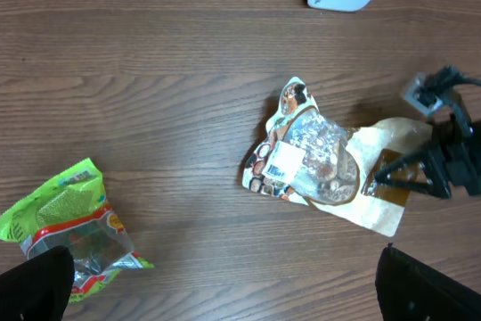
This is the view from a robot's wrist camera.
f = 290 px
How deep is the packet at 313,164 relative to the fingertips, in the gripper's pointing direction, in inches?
10.1 in.
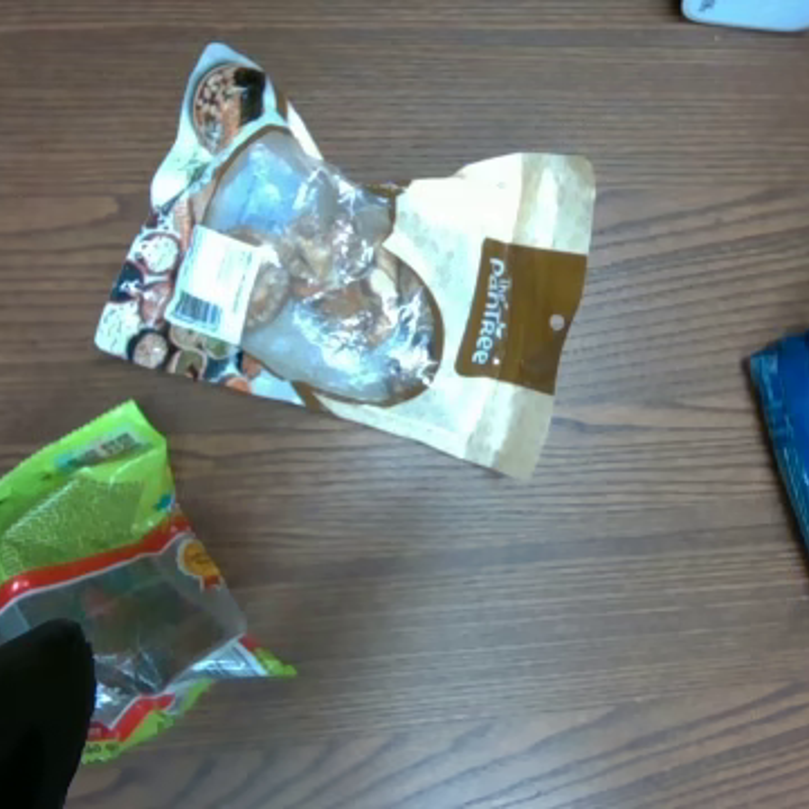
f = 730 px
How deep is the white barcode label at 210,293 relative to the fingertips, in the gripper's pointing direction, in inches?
10.2 in.
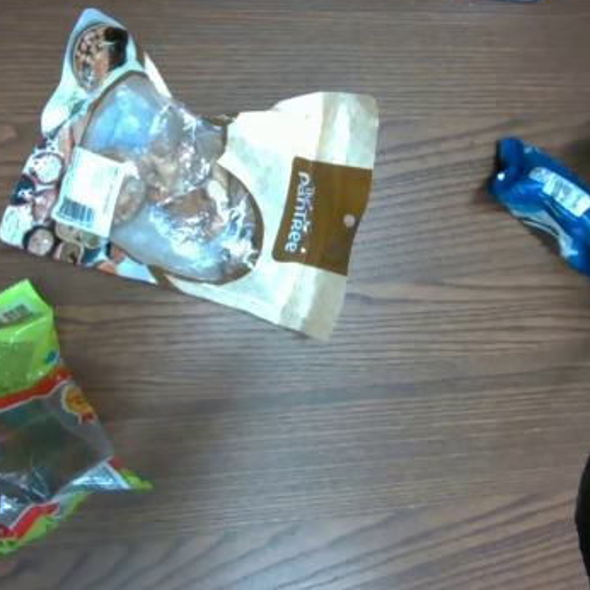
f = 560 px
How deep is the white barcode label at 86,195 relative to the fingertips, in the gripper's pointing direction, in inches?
10.2 in.
